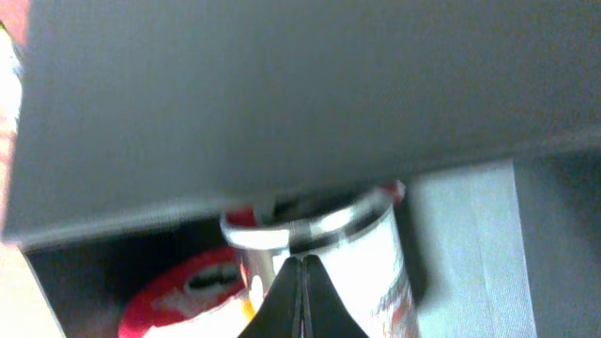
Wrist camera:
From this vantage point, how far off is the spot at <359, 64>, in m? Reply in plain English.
The distance from the camera to the spot at <359, 64> is 0.09 meters.
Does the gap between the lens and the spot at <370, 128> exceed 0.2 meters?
No
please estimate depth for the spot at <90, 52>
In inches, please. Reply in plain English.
The distance from the camera to the spot at <90, 52> is 5 inches.
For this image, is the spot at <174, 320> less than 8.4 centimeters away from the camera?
No
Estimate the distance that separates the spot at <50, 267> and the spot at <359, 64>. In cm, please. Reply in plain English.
A straight line from the spot at <50, 267> to the spot at <359, 64> would be 14 centimeters long.
